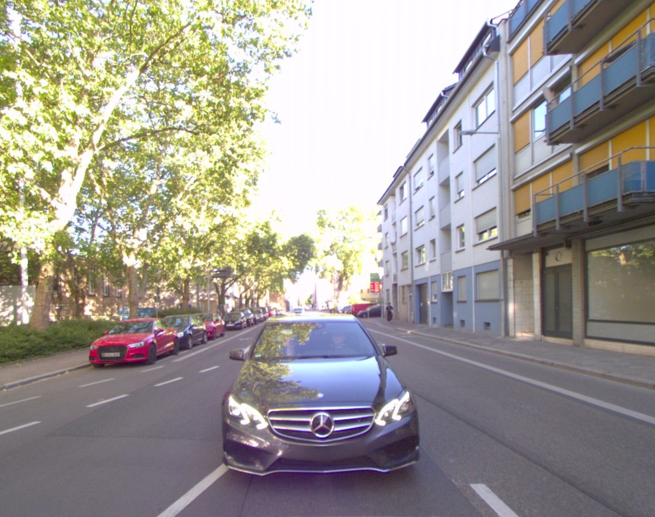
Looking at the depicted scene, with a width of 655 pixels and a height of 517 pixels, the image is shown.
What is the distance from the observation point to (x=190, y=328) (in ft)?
55.6

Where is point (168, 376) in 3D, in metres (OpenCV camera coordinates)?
(-4.23, 3.11, 10.33)

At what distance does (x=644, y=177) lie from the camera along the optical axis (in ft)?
32.5

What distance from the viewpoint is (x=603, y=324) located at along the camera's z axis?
12505 millimetres

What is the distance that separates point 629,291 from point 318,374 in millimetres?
13001

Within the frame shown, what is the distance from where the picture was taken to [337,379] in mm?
4144

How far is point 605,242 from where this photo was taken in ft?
42.3

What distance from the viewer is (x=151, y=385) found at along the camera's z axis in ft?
30.0

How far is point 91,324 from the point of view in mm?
18119

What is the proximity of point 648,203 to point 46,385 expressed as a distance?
1471 cm

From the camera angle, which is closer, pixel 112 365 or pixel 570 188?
pixel 112 365

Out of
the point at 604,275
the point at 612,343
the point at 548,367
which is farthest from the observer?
the point at 604,275

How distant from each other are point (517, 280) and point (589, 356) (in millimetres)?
5773

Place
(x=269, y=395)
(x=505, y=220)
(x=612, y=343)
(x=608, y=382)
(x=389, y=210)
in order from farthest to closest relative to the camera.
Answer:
(x=389, y=210)
(x=505, y=220)
(x=612, y=343)
(x=608, y=382)
(x=269, y=395)

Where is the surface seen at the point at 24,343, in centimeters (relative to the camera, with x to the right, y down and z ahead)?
(-968, 269, 1223)

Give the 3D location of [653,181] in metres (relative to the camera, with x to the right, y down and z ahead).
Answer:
(7.01, -1.58, 9.94)

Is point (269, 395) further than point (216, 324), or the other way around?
point (216, 324)

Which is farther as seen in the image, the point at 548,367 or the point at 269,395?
the point at 548,367

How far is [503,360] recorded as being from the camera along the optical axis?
12669 mm

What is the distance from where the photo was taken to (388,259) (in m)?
42.9

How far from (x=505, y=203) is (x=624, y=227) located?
22.4ft

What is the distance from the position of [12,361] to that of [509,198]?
18919mm

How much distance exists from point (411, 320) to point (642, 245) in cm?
2415
